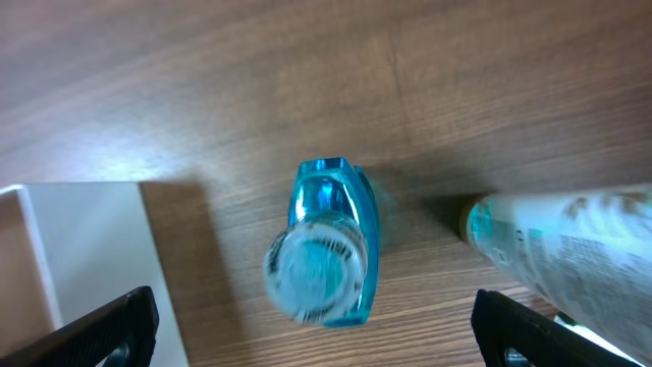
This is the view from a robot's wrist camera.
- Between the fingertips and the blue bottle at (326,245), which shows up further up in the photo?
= the blue bottle at (326,245)
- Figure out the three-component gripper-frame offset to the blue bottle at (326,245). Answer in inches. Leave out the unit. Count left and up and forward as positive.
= [0.0, 0.4, 0.6]
